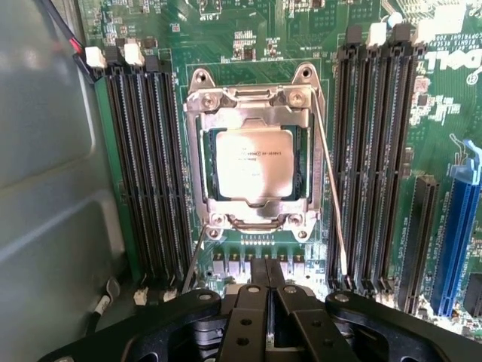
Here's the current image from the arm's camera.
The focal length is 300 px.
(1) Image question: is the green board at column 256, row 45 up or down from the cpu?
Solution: up
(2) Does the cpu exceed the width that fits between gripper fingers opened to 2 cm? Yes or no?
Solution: Yes
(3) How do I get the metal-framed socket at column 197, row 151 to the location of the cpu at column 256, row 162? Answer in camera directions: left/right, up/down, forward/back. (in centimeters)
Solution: right: 3.4, then down: 0.7, then back: 0.8
